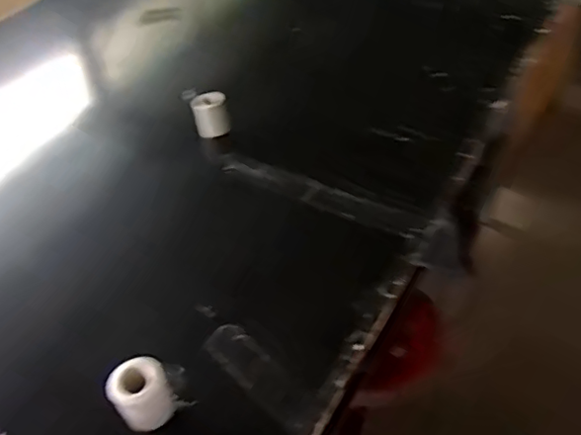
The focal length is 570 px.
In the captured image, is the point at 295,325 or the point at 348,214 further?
the point at 295,325

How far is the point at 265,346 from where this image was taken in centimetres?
100.9

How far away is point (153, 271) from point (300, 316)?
27.8 centimetres

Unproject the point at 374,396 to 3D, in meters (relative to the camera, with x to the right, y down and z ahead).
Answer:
(0.192, 0.408, 1.303)

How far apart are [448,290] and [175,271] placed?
1.10 m

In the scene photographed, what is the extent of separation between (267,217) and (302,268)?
0.11 metres

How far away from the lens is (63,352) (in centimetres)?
110.2

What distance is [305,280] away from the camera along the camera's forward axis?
100.1 cm

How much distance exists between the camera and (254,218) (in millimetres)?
970

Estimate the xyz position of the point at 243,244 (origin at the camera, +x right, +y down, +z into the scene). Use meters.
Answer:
(-0.080, 0.046, 0.977)

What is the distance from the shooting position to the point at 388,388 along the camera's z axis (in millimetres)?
1314

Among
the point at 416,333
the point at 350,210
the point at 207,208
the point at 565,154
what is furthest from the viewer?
the point at 565,154

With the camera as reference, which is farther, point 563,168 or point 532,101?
point 563,168

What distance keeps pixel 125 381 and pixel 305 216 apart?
0.45m

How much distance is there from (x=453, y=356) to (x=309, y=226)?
3.713 feet

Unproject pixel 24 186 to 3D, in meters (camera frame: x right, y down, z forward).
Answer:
(-0.799, -0.093, 1.719)

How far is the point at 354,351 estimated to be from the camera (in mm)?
653

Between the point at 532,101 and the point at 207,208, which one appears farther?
the point at 532,101

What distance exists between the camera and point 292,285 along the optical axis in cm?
100.2

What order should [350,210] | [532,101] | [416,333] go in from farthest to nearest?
1. [532,101]
2. [416,333]
3. [350,210]

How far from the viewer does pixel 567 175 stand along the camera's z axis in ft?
8.08

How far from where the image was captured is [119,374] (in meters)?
0.61

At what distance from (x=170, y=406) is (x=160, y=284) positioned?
0.41 metres
